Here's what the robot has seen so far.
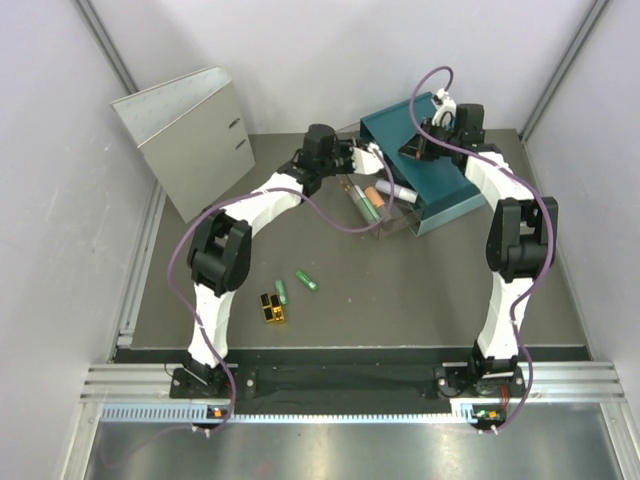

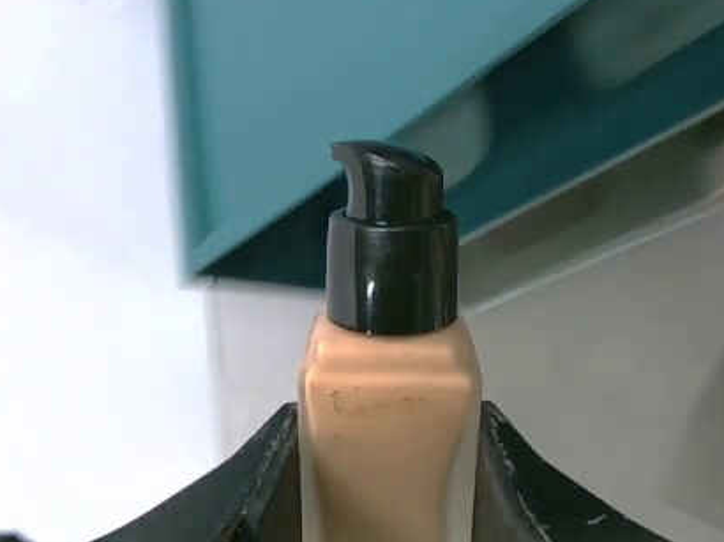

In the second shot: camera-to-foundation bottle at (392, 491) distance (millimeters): 126
